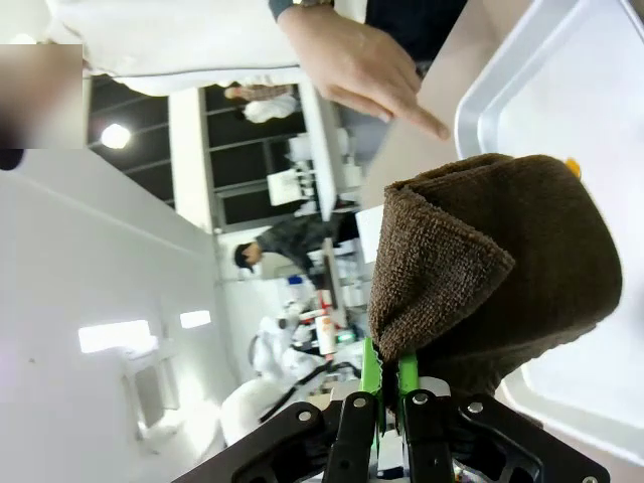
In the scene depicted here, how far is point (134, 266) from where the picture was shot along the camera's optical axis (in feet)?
10.29

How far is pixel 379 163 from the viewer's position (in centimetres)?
86.3

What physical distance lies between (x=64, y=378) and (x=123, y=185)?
6.510 feet

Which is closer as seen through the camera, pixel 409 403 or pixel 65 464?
pixel 409 403

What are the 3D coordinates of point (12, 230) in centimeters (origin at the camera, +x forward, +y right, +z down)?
(155.7, -171.1, -12.2)

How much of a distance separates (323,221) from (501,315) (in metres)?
2.28

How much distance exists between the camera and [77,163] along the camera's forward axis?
7.751ft

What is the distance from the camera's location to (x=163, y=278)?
3775 millimetres

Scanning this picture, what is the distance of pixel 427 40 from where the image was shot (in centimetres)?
52.3

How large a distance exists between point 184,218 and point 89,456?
11.921 ft

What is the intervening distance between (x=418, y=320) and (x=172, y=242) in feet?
14.82

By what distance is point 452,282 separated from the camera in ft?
0.38

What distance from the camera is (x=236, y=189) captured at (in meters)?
5.76

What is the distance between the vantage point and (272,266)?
17.891ft

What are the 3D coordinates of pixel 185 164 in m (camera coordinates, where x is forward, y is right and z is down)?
(5.279, -2.009, -1.348)

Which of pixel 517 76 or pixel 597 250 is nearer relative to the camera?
pixel 597 250

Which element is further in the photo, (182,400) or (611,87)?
(182,400)
